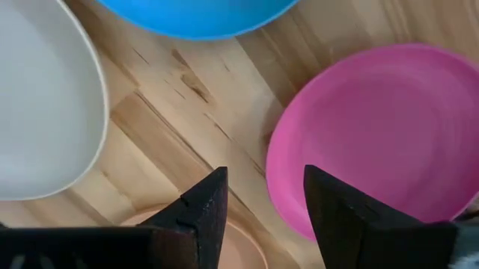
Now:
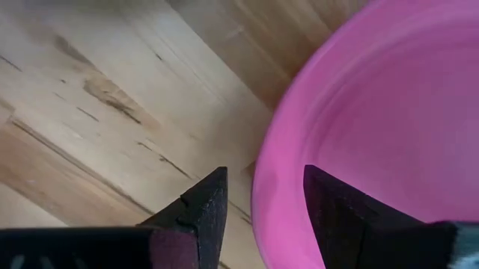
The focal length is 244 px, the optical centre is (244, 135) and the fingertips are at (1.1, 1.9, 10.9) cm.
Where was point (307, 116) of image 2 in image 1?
[302, 111]
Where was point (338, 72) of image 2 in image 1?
[322, 90]
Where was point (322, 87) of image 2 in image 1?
[313, 97]
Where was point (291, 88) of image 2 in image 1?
[297, 95]
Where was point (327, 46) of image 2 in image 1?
[321, 75]
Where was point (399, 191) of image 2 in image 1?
[351, 163]
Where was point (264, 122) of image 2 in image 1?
[277, 112]
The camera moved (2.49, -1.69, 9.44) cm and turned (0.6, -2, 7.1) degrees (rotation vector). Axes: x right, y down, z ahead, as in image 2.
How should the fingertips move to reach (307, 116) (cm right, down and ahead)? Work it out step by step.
In image 1: (302, 111)
Lens distortion: small, but the point shifts too little to triangulate reliably
Depth ≈ 11.5 cm
Right of the camera = (x − centre x) × depth ÷ focal length = (307 − 244) × 11.5 ÷ 244 = 3.0 cm
Down from the camera = (y − centre y) × depth ÷ focal length = (116 − 135) × 11.5 ÷ 244 = -0.9 cm
Offset = (right, down, depth) − fingertips = (3.0, -0.9, 11.5) − (1.1, 1.9, 10.9) = (1.9, -2.8, 0.6) cm
Would closing now pinch that exact spot? no
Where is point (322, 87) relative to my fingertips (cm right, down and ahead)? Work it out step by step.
In image 1: (313, 97)
Lens distortion: small
Corrected for the turn = (313, 97) rotated by (-0.6, 2, -7.1) degrees = (317, 90)
Disparity in x = 317 − 322 = -5 px, too small to triangulate
Depth ≈ 10.9 cm
Right of the camera = (x − centre x) × depth ÷ focal length = (322 − 244) × 10.9 ÷ 244 = 3.5 cm
Down from the camera = (y − centre y) × depth ÷ focal length = (87 − 135) × 10.9 ÷ 244 = -2.1 cm
Offset = (right, down, depth) − fingertips = (3.5, -2.1, 10.9) − (1.1, 1.9, 10.9) = (2.4, -4.0, 0.0) cm
Would closing now pinch that exact spot? no
